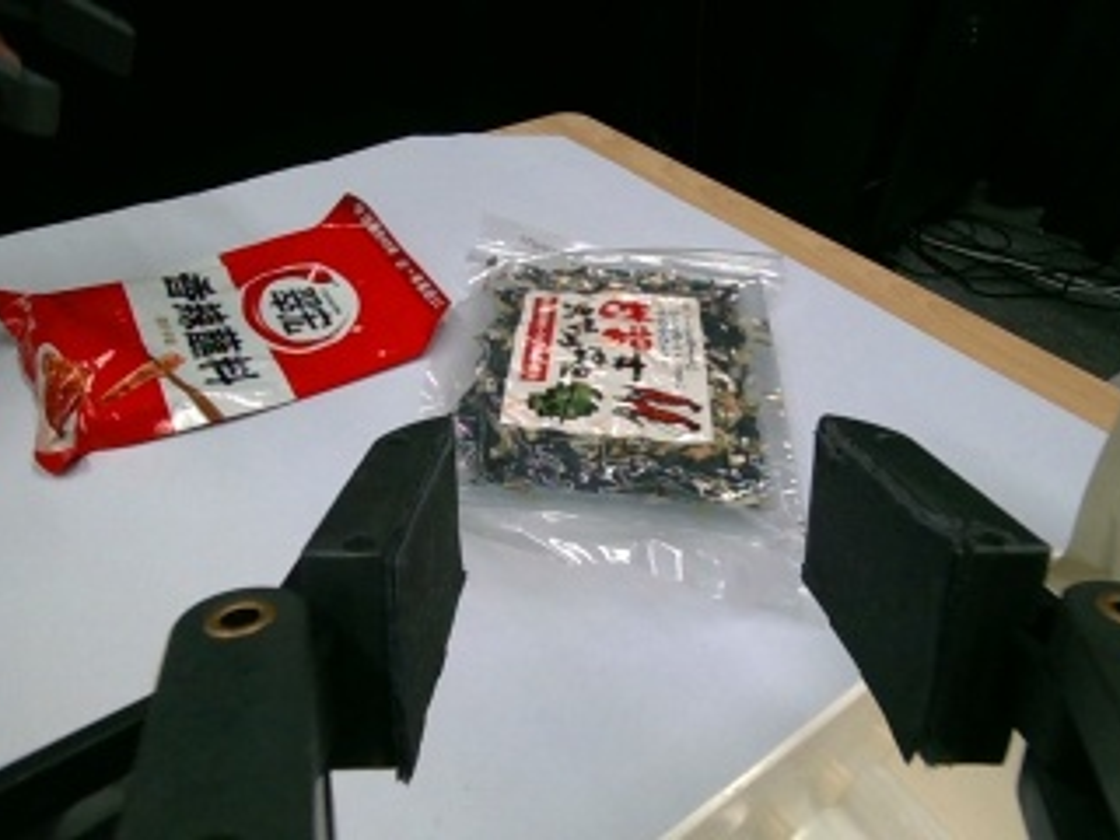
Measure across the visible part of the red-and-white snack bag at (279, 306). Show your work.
Actual size ≈ 21.0 cm
Edges: (28, 379), (418, 267)
Size in the image = √((418 - 28)² + (379 - 267)²) = 406 px
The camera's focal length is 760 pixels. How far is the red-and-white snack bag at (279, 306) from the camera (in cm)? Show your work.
Distance from the camera = focal length · actual size / size in the image = 760 · 21.0 / 406 = 39.3 cm
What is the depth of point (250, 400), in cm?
38.3
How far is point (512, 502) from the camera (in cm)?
32.9
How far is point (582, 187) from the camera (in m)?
0.574
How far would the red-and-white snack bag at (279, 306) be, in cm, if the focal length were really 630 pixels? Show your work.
Distance from the camera = focal length · actual size / size in the image = 630 · 21.0 / 406 = 32.6 cm
